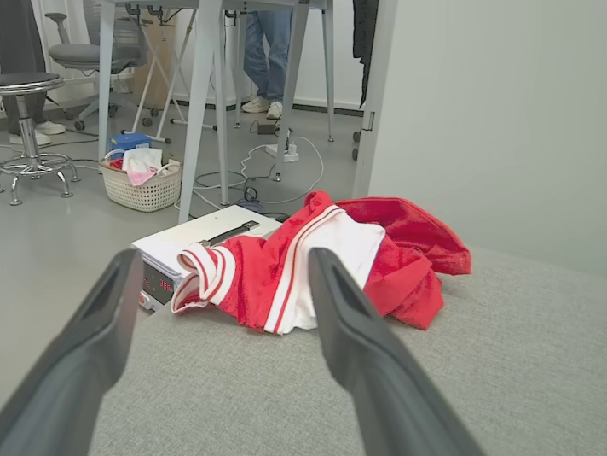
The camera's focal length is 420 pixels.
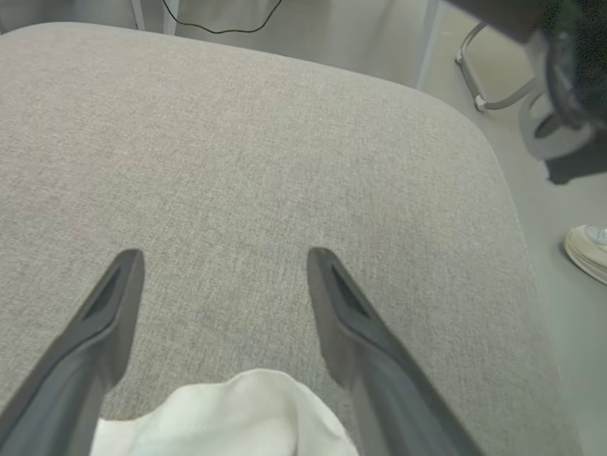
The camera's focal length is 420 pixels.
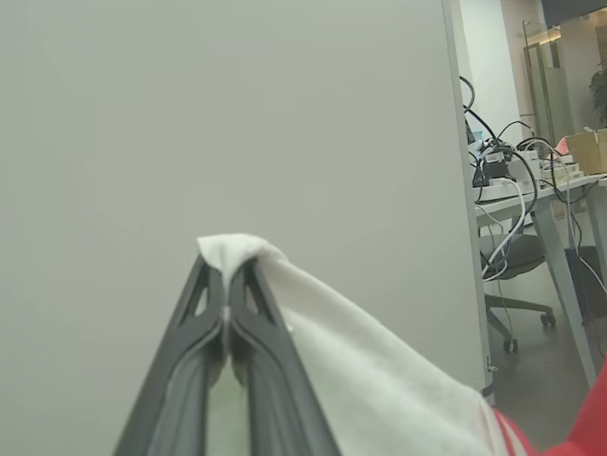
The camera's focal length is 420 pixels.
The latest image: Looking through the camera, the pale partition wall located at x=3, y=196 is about 1.4 ft away.
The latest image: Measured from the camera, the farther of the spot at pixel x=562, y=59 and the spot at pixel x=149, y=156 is the spot at pixel x=562, y=59.
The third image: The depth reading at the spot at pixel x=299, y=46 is 2.2 ft.
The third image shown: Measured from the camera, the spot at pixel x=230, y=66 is 2.0 ft away.
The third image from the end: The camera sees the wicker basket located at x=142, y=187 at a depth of 4.5 ft.
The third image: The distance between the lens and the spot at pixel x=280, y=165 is 2.1 ft.
